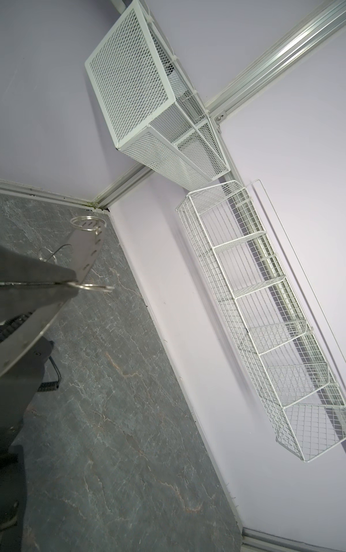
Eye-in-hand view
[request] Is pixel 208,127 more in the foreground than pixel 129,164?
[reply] yep
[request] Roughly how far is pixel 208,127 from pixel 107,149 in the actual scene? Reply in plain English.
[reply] Looks like 24.2 centimeters.
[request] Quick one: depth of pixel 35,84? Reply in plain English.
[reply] 32.1 centimeters.
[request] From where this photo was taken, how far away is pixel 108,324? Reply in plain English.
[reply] That's 50.3 centimeters.
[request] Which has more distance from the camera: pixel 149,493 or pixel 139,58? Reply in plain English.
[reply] That's pixel 149,493.
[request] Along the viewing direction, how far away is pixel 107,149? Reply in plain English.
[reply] 49.4 centimeters or so.
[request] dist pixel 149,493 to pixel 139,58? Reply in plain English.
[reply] It comes to 78.3 centimeters.
